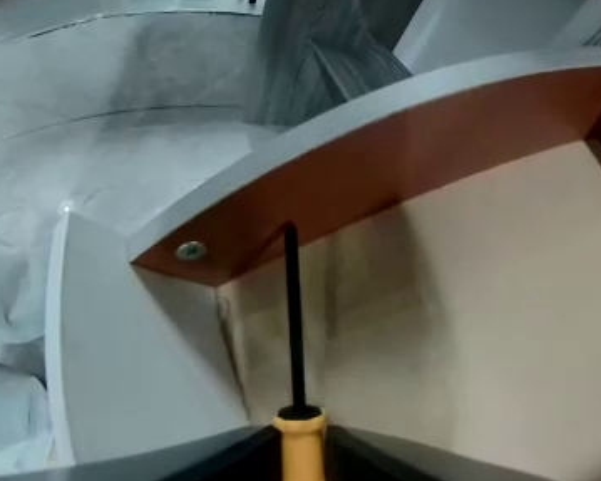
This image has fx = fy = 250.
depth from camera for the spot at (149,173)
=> 0.644 m
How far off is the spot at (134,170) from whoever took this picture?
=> 0.643 m
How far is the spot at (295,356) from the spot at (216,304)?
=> 0.062 m
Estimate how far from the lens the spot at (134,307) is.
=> 0.087 m
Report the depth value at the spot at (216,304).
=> 0.141 m
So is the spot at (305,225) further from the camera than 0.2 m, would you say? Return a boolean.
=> false
